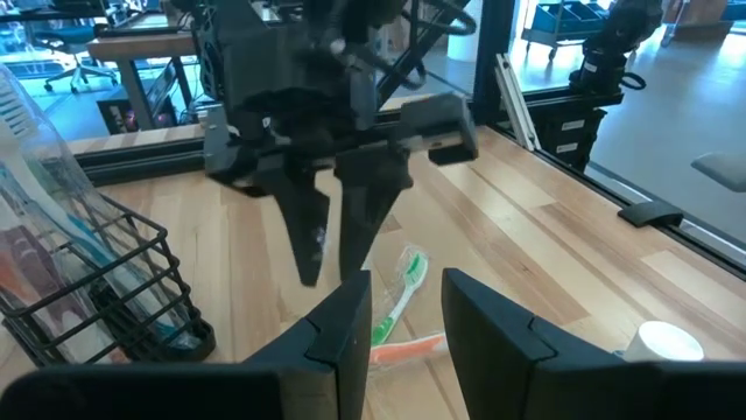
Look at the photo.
Q: Within 4.3 cm, is the end effector aimed at the toothbrush near (415, 273)?
a: Yes b: No
A: b: No
Q: Tell me the distance between the camera and the toothbrush near (415, 273).
a: 19.9 cm b: 32.1 cm
A: b: 32.1 cm
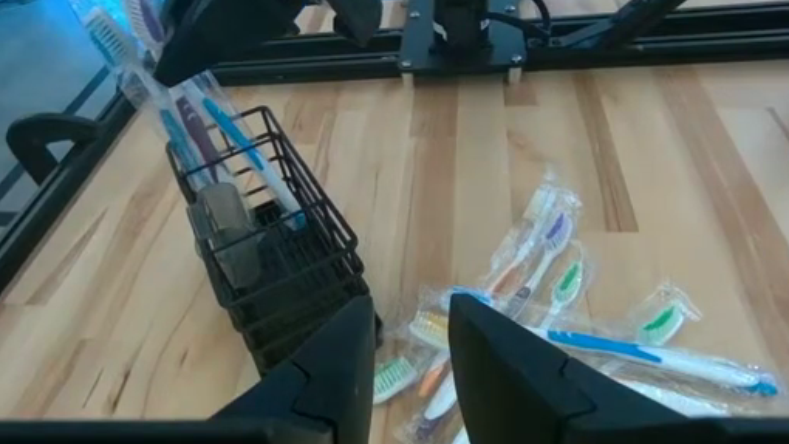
Q: Tell me the distance between the camera and the toothbrush near (715, 370).
a: 5.1 cm b: 27.1 cm c: 8.9 cm d: 15.5 cm
A: b: 27.1 cm
